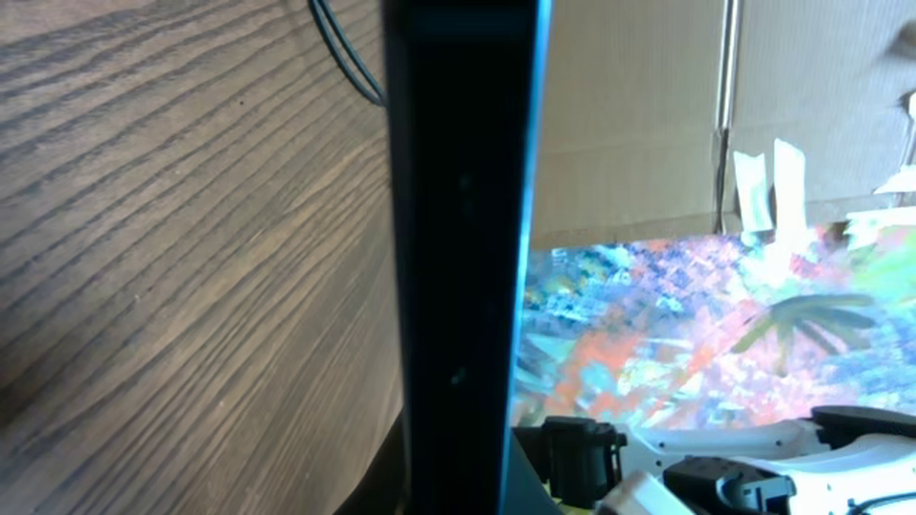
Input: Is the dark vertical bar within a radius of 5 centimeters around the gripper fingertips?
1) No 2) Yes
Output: 1)
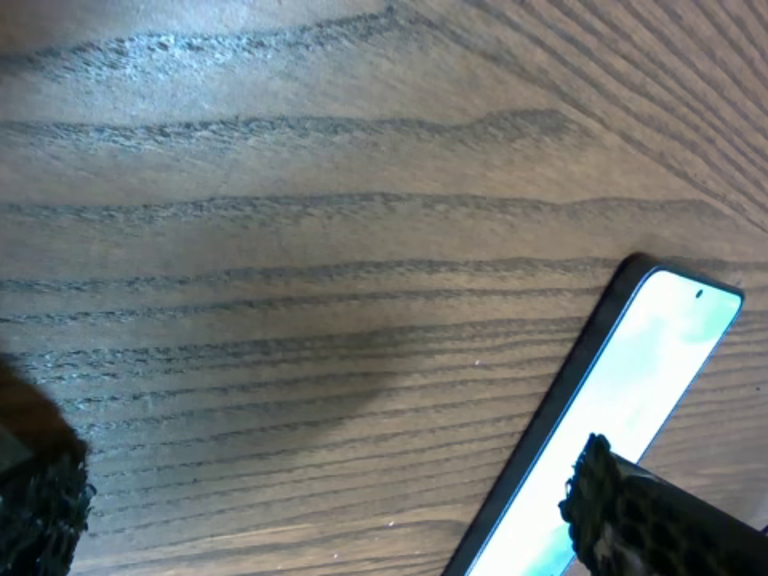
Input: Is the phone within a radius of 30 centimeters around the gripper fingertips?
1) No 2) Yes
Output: 2)
